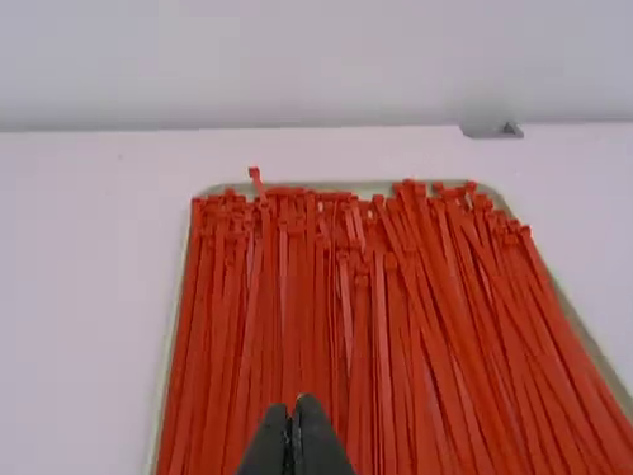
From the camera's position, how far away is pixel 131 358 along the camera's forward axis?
0.296 metres

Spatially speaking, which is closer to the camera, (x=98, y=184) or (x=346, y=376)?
(x=346, y=376)

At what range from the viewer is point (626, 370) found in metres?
0.310

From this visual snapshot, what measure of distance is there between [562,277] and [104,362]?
12.74 inches

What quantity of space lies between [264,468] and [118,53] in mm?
520

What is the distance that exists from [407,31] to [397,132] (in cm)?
10.2

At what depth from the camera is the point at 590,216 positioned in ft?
1.427

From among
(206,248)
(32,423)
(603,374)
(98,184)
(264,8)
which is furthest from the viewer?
(264,8)

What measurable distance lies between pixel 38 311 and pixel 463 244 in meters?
0.305

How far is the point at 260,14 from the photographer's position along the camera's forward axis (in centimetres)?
48.8

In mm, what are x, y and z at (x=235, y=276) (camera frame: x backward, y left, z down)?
(-339, 56, 27)

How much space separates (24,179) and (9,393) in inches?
9.41

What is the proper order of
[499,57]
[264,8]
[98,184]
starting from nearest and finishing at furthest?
1. [98,184]
2. [264,8]
3. [499,57]

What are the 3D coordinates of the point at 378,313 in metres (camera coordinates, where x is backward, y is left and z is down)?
(-0.323, -0.040, 0.049)

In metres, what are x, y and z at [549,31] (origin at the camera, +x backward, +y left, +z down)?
(-0.527, -0.242, -0.214)

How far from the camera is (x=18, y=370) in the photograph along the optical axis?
0.932 ft

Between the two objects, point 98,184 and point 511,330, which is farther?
point 98,184

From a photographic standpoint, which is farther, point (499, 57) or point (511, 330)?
point (499, 57)

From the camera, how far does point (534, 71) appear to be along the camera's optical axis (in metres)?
0.553

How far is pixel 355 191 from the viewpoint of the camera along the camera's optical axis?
0.442 metres

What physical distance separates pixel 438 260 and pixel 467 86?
0.908 feet

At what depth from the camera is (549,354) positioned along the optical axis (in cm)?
30.7

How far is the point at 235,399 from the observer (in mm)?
272
